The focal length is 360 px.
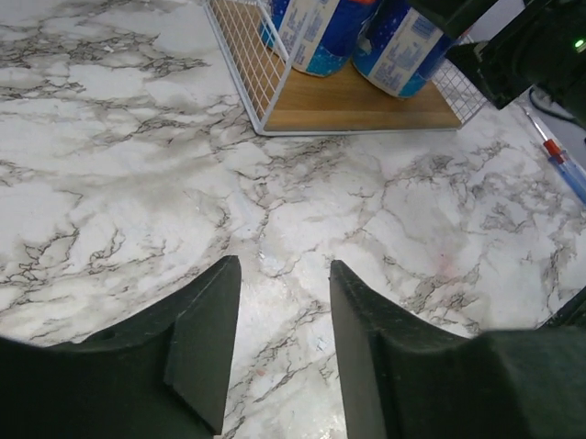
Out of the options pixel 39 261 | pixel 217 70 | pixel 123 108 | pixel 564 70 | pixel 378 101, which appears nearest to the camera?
pixel 39 261

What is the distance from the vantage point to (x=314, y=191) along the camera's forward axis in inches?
13.12

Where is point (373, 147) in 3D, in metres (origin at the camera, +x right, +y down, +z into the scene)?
(0.089, -0.080, 0.399)

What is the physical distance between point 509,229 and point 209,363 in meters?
0.424

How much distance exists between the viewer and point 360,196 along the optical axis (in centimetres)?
35.3

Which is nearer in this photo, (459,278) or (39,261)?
(39,261)

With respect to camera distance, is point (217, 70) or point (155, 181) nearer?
point (155, 181)

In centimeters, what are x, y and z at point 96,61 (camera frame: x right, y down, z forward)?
(-17.1, -13.9, 31.4)

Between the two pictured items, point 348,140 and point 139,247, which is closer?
point 139,247

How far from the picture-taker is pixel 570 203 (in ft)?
1.663

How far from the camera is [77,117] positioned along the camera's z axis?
0.279m

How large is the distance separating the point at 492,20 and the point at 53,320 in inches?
31.38

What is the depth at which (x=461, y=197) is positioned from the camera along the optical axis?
1.361 ft

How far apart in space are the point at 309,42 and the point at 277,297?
0.257m

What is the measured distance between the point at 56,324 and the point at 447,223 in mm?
354

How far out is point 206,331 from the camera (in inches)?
3.91

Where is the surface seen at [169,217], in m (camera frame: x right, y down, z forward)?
(-0.091, -0.002, 0.267)

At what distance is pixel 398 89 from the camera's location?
411 mm

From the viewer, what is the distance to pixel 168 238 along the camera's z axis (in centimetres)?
25.8

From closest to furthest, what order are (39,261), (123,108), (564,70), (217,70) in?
(39,261) → (564,70) → (123,108) → (217,70)

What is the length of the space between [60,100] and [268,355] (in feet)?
0.826

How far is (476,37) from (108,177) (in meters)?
0.716

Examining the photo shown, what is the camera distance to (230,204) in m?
0.292
